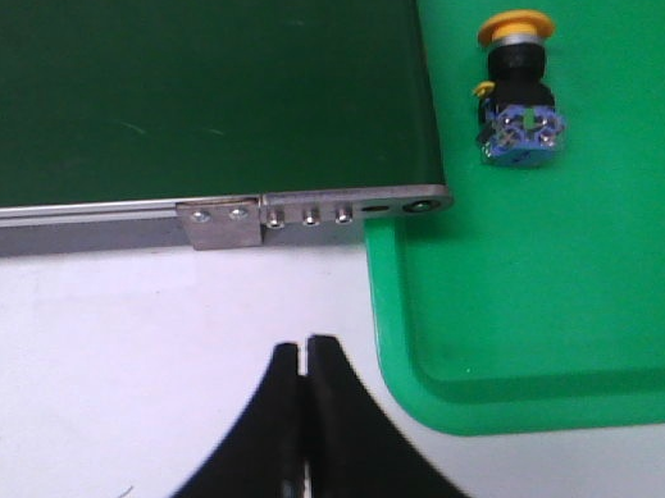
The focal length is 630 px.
depth from camera for the button seen at (519, 83)
Round it. Answer in a sentence. -> The camera sees the button seen at (519, 83) at a depth of 31 centimetres.
Find the depth of the green tray seen at (613, 310). Round it. Answer in a sentence. -> The z-distance from the camera to the green tray seen at (613, 310) is 32 centimetres.
Find the distance between the green tray seen at (613, 310) and the button seen at (519, 83). Round it. Answer in a sentence. -> Measured point to point, the green tray seen at (613, 310) and the button seen at (519, 83) are 12 centimetres apart.
The spot at (296, 309) or the spot at (347, 131), which one's closer? Answer in a sentence. -> Of the spot at (296, 309) and the spot at (347, 131), the one nearer the lens is the spot at (347, 131).
Along the viewing direction, how far away is the spot at (60, 282)? Round it. Answer in a sentence. -> Measured from the camera, the spot at (60, 282) is 30 centimetres away.
